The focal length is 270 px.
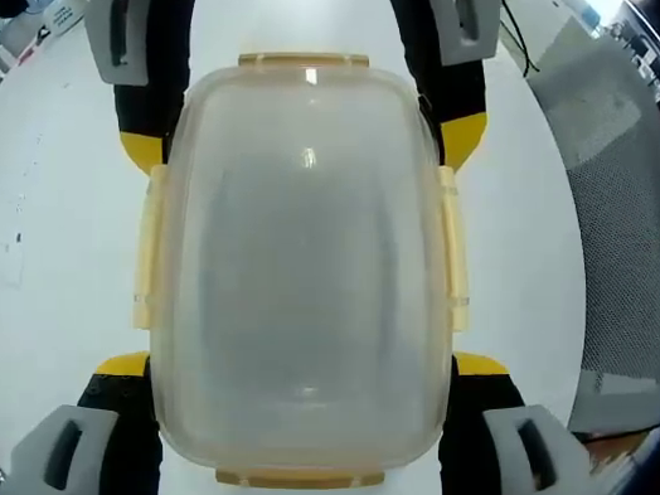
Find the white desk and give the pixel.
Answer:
(43, 242)

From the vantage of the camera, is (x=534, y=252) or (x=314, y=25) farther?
(x=314, y=25)

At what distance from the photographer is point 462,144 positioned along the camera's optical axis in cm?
9.4

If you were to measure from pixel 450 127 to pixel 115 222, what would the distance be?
0.722 feet

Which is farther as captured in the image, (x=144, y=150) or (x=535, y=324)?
(x=535, y=324)

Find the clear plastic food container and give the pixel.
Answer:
(304, 267)

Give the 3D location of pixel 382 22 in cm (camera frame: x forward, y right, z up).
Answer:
(21.5, 6.4, 24.9)

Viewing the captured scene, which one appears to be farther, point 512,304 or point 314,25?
point 314,25

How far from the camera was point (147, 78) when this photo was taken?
5.9 cm

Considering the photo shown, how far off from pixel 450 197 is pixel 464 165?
0.351 ft

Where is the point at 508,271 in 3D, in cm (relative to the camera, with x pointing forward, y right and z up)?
(16.7, 13.4, -2.0)

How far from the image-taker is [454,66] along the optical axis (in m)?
0.065

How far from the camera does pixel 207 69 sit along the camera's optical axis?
18.4 centimetres

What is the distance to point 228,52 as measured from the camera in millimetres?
190

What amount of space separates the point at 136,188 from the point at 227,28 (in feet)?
0.657

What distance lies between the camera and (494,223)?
17.4 centimetres

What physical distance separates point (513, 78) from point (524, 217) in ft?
0.630

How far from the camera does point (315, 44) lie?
0.197 metres

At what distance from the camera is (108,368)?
0.064m
